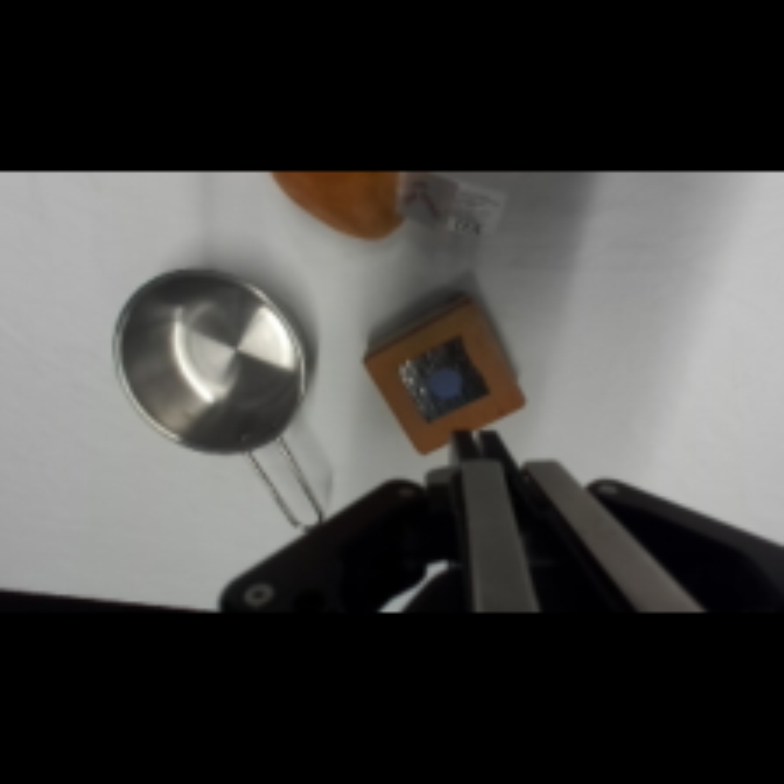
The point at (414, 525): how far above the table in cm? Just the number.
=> 24
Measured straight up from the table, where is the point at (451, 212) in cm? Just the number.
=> 8
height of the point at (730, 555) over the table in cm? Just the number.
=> 26
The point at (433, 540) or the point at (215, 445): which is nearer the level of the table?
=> point at (215, 445)
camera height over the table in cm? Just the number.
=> 33
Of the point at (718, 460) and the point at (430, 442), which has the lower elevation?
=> point at (718, 460)
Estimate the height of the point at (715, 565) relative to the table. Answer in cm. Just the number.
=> 26
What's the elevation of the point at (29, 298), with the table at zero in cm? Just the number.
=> 0
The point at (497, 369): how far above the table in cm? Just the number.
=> 4
